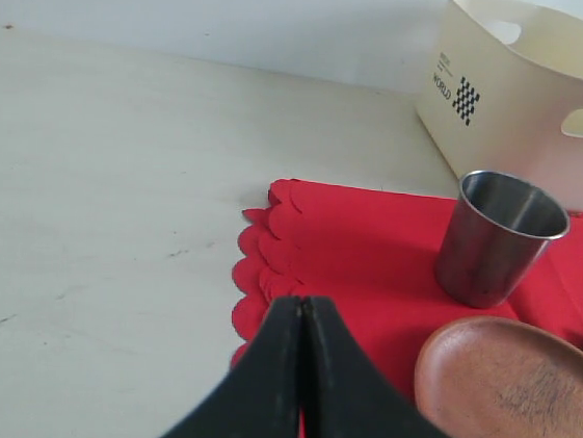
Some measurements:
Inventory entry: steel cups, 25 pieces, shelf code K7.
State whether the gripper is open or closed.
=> It looks closed.
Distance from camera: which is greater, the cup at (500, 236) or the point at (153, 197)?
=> The more distant is the point at (153, 197).
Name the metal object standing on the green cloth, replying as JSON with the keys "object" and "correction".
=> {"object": "cup", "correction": "The cloth is red, not green."}
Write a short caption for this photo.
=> A metal cup and a brown plate sit on a red cloth near a cream-coloured bin.
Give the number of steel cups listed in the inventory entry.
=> The entry lists 25 pieces.
